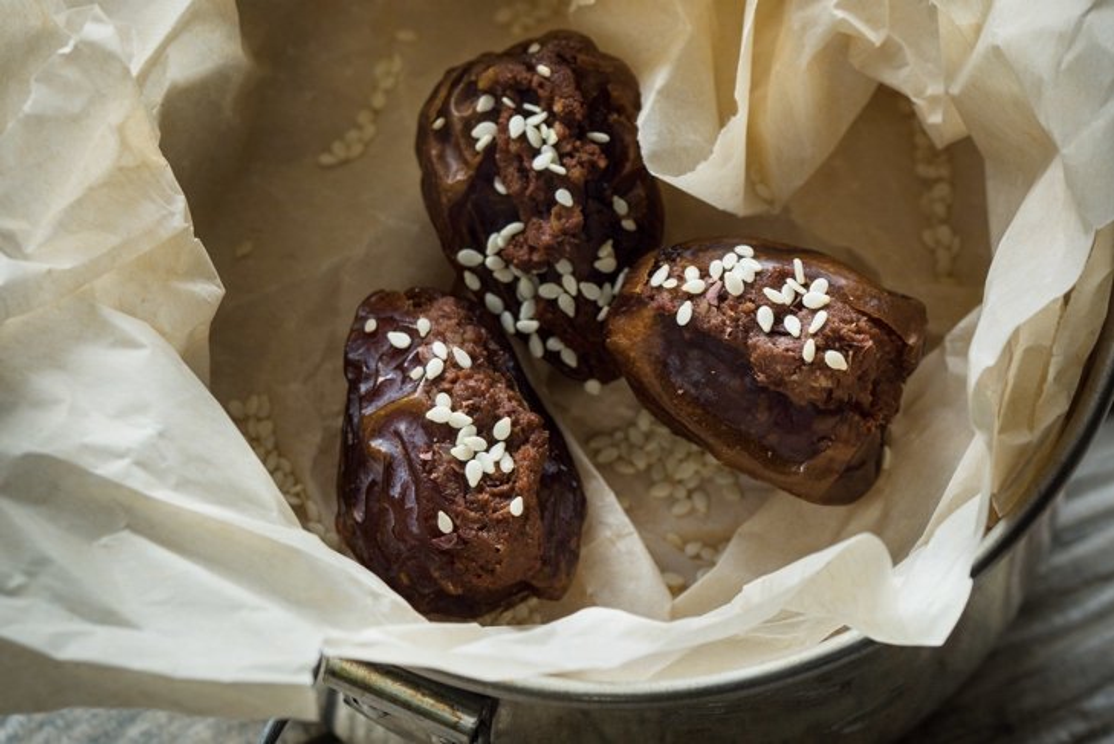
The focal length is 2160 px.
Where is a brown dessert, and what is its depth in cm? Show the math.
Pixel: (541, 190)
Endpoints: (517, 46), (572, 376)
Apparent size = √((572 - 517)² + (376 - 46)²) = 335 px
True size ≈ 4.3 cm
Depth = focal length · true size / apparent size = 2160 · 4.3 / 335 = 27.7 cm
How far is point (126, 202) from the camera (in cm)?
26.3
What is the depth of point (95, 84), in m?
0.26
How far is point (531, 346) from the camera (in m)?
0.29
